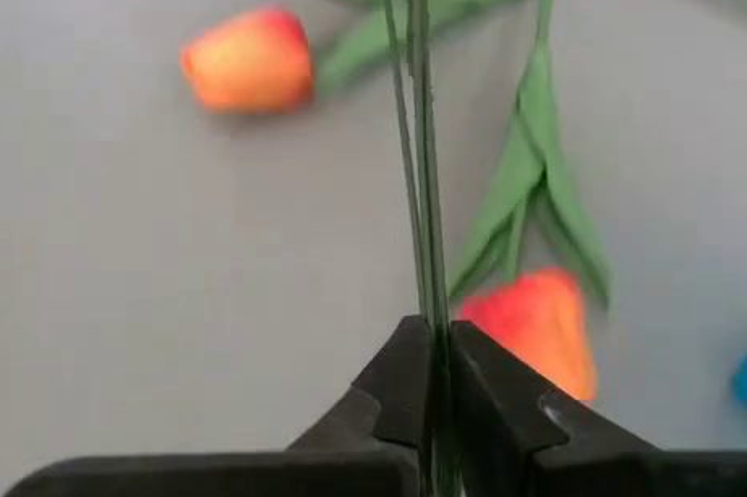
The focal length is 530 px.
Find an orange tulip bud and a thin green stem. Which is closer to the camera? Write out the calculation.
Orange tulip bud: pixel (247, 63), depth ≈ 17.5 cm
Thin green stem: pixel (402, 114), depth ≈ 20.0 cm
Depths: 17.5 < 20.0
Closer: orange tulip bud
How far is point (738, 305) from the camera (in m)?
0.175
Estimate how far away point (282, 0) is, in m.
0.227
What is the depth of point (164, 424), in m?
0.151
